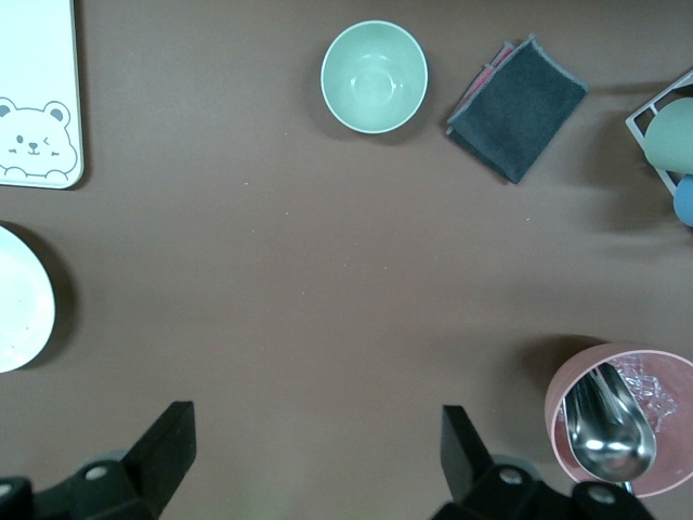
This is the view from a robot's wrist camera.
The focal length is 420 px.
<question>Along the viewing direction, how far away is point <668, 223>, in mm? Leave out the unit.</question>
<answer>543</answer>
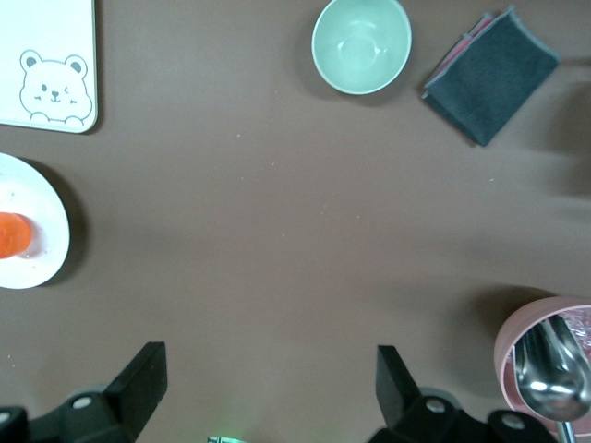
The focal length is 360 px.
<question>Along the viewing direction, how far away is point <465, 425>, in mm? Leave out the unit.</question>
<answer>102</answer>
